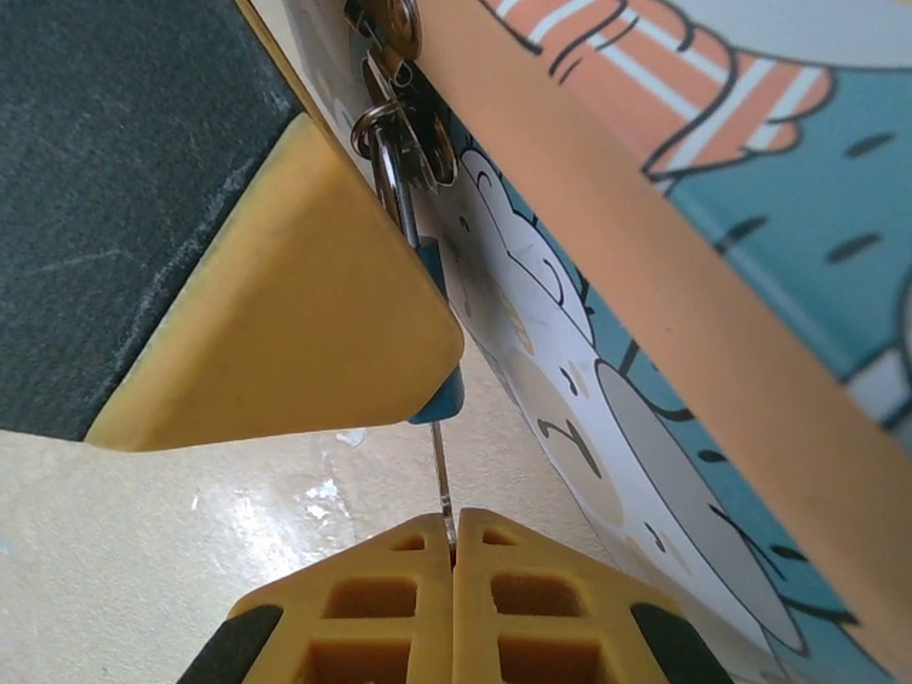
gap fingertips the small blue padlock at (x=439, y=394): 30 millimeters.
